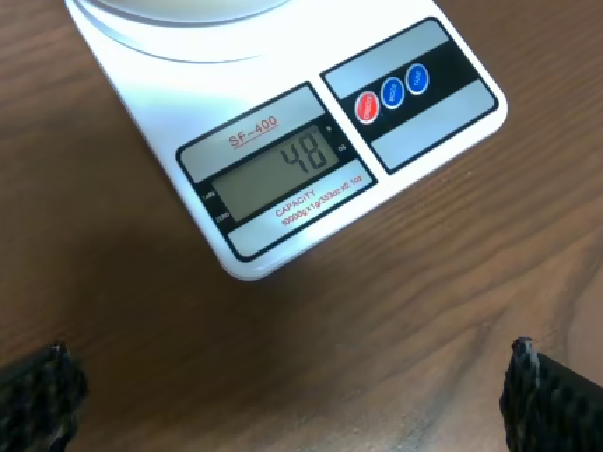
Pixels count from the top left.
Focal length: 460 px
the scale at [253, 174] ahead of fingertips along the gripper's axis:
10.5 cm
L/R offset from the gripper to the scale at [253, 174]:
1.7 cm to the left
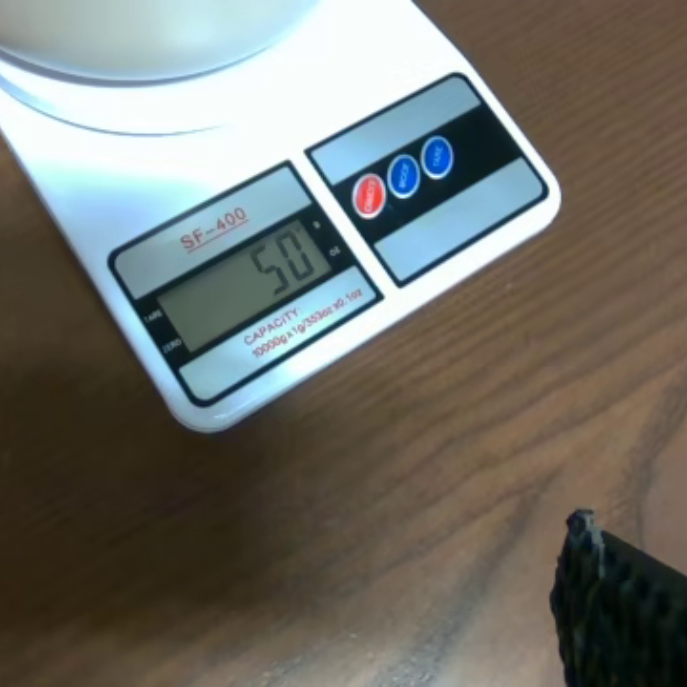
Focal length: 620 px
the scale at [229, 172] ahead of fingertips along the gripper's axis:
13.0 cm
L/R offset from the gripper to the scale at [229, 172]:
1.3 cm to the left
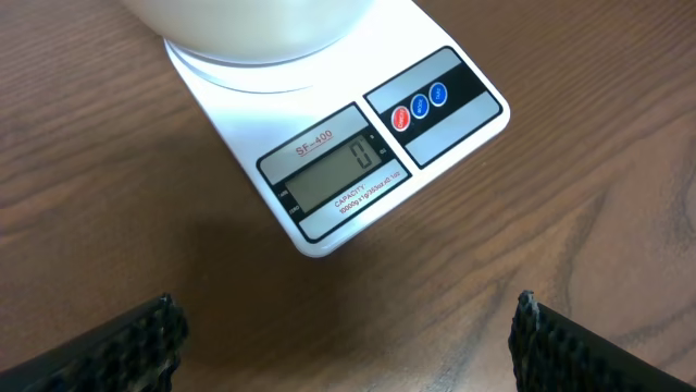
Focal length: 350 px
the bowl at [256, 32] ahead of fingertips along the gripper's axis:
9.6 cm
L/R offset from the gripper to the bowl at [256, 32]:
4.0 cm to the left
